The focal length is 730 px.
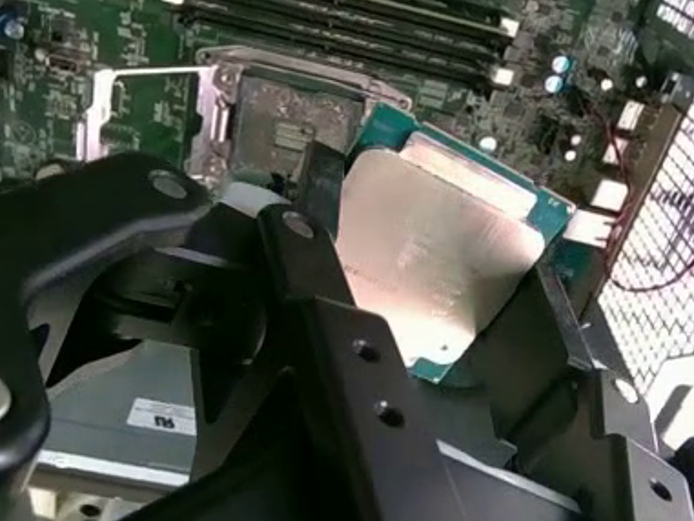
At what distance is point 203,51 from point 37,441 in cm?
30.0

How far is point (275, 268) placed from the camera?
9.9cm

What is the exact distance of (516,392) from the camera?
0.446 ft

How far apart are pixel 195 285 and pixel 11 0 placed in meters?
0.29

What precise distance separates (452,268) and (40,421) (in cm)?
9.4

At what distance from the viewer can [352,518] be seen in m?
0.07

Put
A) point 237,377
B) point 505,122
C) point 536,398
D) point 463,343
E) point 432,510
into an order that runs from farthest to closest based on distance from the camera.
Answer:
point 505,122, point 463,343, point 536,398, point 237,377, point 432,510

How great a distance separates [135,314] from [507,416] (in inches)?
2.85

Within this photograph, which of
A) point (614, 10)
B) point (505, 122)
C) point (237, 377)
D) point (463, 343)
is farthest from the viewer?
point (505, 122)

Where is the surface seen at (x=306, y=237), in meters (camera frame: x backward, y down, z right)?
(-0.109, -0.003, -0.006)

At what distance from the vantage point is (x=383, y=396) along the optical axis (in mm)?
80

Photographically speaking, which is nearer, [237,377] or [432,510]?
[432,510]

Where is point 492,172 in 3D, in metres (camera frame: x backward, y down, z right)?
(-0.137, -0.017, 0.028)

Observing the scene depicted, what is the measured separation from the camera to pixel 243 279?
0.10 metres

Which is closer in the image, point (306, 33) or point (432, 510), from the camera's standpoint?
point (432, 510)

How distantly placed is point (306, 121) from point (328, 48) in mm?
36

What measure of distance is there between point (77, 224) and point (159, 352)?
0.26m

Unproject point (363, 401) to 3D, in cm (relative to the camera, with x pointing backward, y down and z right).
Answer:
(-7.7, 1.5, 0.2)

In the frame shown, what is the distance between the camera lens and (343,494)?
0.07 m

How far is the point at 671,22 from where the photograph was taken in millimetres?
295

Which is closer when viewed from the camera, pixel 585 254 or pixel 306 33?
pixel 306 33

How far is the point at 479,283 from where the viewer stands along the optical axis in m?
0.15

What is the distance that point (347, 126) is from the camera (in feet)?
1.16
